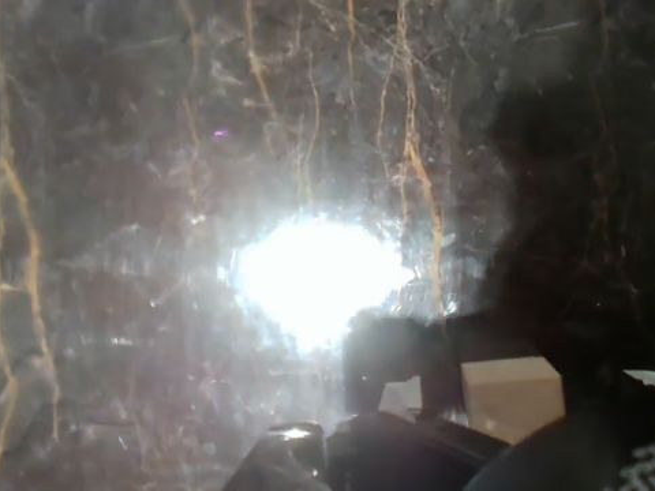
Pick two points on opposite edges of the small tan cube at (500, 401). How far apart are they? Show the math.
Physical size ≈ 3.1 cm
Edge pixels: (466, 405), (563, 395)
Size in pixels = √((563 - 466)² + (405 - 395)²) = 98 px
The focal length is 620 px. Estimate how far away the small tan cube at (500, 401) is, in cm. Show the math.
Depth = focal length × physical size / size in pixels = 620 × 3.1 / 98 = 19.6 cm
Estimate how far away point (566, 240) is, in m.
0.227
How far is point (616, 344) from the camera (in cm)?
22.8
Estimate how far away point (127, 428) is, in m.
0.229
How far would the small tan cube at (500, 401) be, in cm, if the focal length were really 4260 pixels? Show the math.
Depth = focal length × physical size / size in pixels = 4260 × 3.1 / 98 = 134.8 cm
